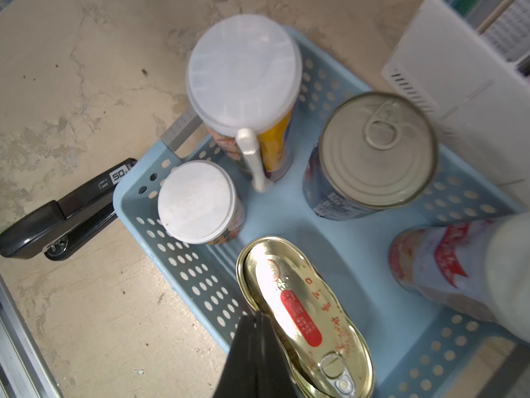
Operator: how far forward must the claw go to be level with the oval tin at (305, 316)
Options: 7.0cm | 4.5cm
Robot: 7.0cm
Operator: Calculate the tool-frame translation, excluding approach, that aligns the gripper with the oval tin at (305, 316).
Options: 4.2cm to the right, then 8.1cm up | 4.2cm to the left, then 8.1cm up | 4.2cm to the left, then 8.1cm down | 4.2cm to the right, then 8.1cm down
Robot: 4.2cm to the right, then 8.1cm down
